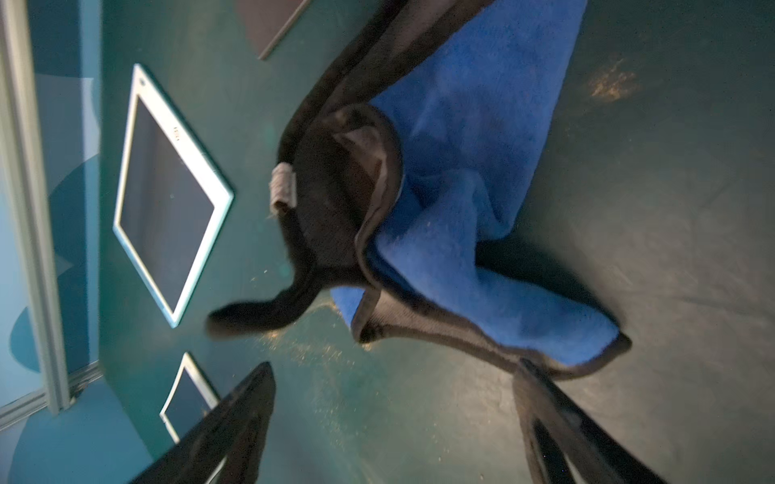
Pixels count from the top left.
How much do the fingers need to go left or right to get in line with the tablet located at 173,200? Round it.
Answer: From here, 26 cm to the left.
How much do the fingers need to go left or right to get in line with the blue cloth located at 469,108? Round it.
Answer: From here, 4 cm to the right.
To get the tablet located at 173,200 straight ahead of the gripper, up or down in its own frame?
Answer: Move the gripper down.
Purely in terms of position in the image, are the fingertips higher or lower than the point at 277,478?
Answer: The fingertips are higher in the image.
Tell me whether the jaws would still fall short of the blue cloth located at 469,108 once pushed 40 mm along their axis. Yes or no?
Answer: Yes
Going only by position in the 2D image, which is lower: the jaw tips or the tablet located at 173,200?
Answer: The jaw tips are lower in the 2D image.
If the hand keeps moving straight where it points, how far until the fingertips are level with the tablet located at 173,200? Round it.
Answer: Approximately 24 cm.
